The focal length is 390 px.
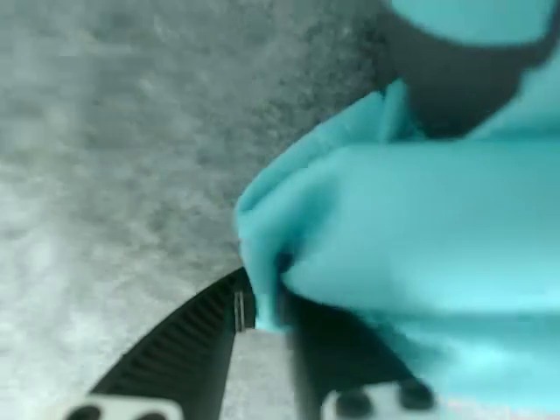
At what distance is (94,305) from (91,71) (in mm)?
75

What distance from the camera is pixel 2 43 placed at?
84mm

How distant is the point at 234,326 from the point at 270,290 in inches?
0.59

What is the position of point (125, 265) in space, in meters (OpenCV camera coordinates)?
(-0.047, 0.017, 0.121)

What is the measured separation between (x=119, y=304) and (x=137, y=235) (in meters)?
0.029

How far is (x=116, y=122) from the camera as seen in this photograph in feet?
0.318

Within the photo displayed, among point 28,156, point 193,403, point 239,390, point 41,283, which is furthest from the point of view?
point 239,390

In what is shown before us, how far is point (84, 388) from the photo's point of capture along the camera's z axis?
0.492 feet

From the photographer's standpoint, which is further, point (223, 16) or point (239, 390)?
point (239, 390)

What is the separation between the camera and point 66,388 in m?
0.150

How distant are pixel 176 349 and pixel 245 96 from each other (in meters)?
0.062

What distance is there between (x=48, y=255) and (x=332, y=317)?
8.4 cm

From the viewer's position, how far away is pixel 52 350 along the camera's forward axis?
138 millimetres

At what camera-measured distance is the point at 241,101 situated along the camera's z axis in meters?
0.094

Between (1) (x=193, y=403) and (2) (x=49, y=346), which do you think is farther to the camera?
(2) (x=49, y=346)

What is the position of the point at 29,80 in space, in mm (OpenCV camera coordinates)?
(-57, -30, 90)

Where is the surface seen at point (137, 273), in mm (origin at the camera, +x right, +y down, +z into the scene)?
(-43, 19, 122)

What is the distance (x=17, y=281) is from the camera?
4.68 inches

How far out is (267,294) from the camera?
0.116 meters

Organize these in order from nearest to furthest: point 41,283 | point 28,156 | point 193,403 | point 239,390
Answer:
point 193,403, point 28,156, point 41,283, point 239,390

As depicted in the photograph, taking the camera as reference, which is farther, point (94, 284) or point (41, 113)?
point (94, 284)

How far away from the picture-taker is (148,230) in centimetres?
11.4

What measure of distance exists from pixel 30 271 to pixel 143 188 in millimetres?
47
